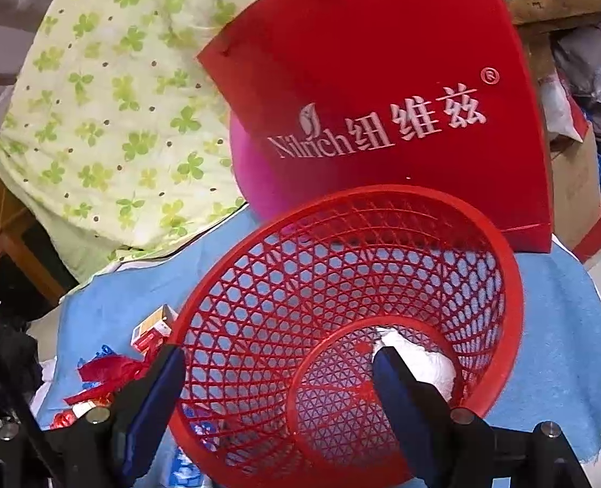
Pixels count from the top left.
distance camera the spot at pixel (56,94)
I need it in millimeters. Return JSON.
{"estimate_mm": 911}

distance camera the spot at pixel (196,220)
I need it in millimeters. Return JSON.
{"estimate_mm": 981}

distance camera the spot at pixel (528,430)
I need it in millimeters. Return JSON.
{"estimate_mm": 186}

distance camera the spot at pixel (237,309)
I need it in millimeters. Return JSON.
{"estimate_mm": 294}

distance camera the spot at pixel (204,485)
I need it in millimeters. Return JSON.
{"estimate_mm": 243}

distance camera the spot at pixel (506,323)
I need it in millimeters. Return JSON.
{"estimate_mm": 134}

